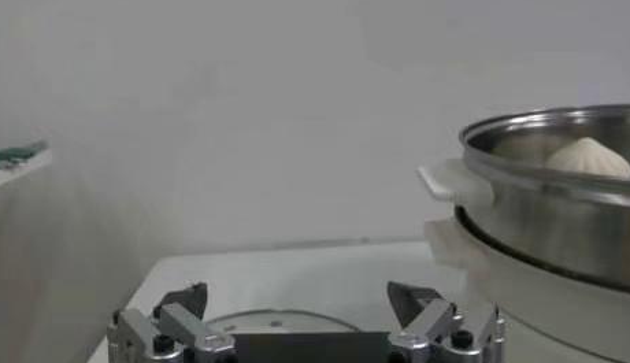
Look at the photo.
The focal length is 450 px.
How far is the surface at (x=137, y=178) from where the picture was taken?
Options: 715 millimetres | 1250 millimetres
715 millimetres
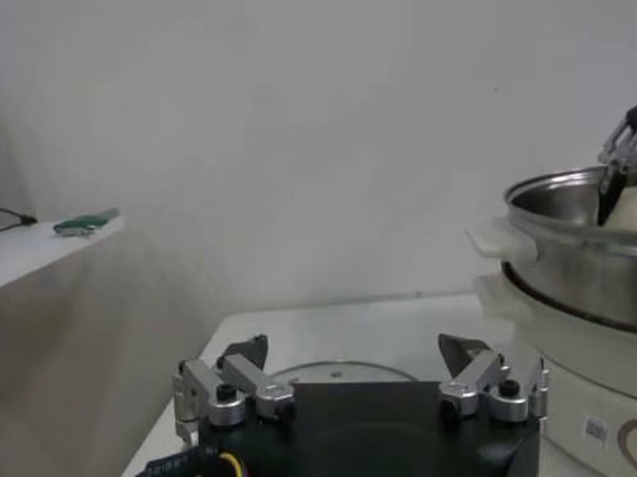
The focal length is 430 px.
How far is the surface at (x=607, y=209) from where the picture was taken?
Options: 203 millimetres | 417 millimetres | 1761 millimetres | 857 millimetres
417 millimetres
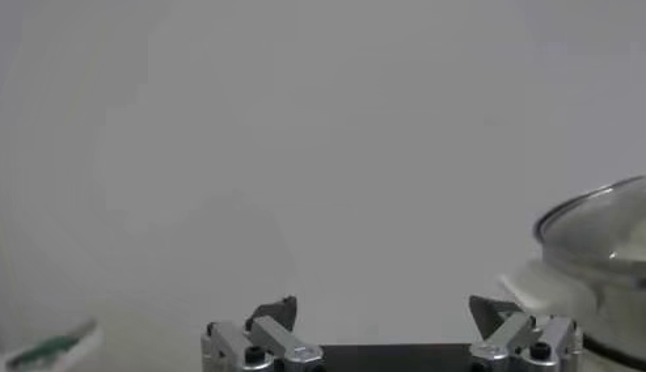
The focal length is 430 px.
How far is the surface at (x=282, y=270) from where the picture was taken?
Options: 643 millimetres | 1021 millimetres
643 millimetres
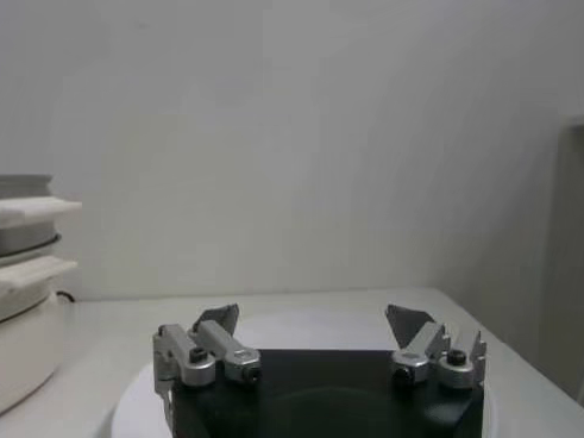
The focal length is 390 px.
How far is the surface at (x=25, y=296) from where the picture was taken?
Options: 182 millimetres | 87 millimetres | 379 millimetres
379 millimetres
